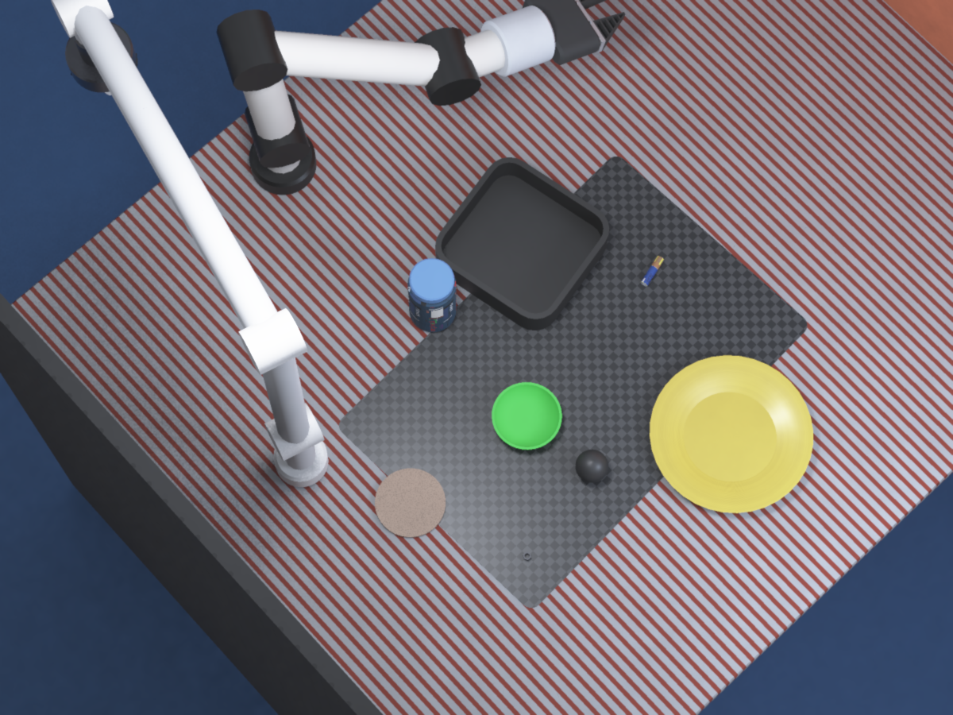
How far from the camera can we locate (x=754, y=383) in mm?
2909

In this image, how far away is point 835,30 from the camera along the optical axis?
3.080 m

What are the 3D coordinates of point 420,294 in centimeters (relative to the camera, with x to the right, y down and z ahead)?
(-7.1, -8.0, 282.0)

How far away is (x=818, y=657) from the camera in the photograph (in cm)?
363.9

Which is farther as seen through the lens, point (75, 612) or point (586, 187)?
point (75, 612)

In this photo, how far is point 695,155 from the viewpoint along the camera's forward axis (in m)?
3.020

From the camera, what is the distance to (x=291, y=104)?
9.486 feet

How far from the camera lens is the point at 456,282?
9.691ft

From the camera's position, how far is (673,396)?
2.899 meters

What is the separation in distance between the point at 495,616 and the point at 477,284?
435 mm

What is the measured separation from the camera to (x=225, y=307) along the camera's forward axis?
2.947 metres

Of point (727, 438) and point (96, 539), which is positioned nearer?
point (727, 438)

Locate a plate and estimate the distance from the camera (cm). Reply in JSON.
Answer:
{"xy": [731, 434], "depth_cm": 289.4}

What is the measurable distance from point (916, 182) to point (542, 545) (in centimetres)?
71.7

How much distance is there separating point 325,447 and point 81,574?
0.965 m

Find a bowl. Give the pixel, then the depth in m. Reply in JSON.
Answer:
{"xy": [526, 415], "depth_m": 2.900}

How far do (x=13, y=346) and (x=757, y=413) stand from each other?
968 millimetres

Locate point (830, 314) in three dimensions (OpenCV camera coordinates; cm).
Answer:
(47.0, -5.7, 295.2)

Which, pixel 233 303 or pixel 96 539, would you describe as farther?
pixel 96 539
